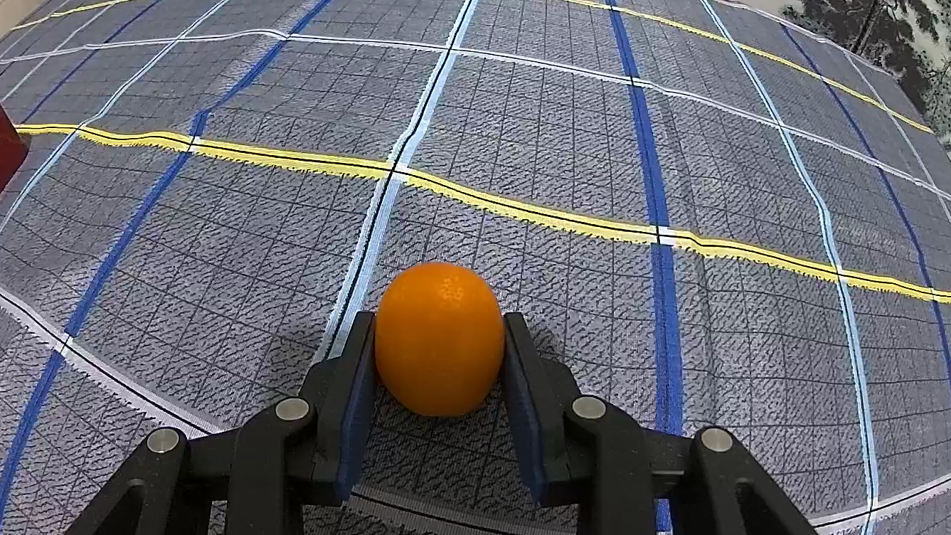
Would a 60 mm slot accommodate the smooth orange widthwise? True or false? true
Now find how far the checked tablecloth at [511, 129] is from the smooth orange at [439, 339]. Give it in mm. 115 mm
How far away from the viewer does the checked tablecloth sit, in mm? 186 mm
